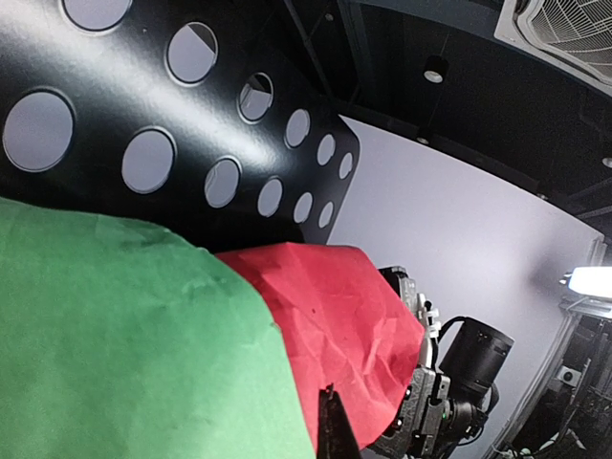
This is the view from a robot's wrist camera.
Q1. Distance from the spot at (x=266, y=186) to the spot at (x=579, y=190) in cm?
A1. 369.4 centimetres

Q2. Say the depth of the spot at (x=231, y=140). I need it in cm.
A2. 13.6 centimetres

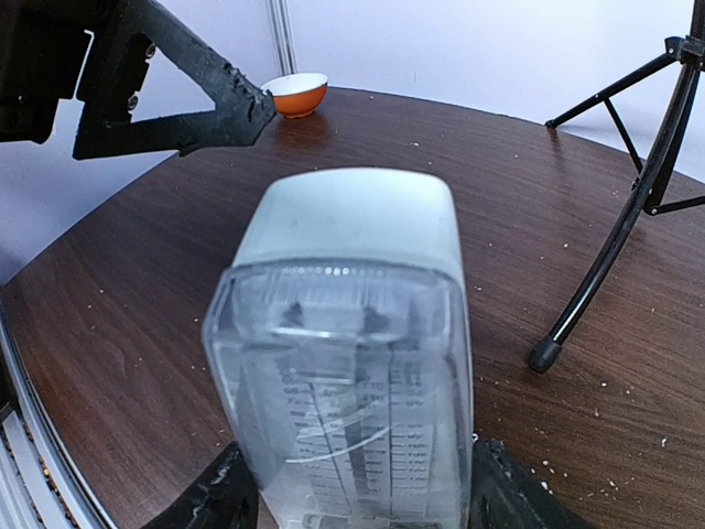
Q3. Distance from the spot at (x=604, y=492) to the spot at (x=548, y=185) in cm?
A3. 34.2 centimetres

Q4. Say the depth of the spot at (x=657, y=371). I need it in cm.
A4. 22.1 centimetres

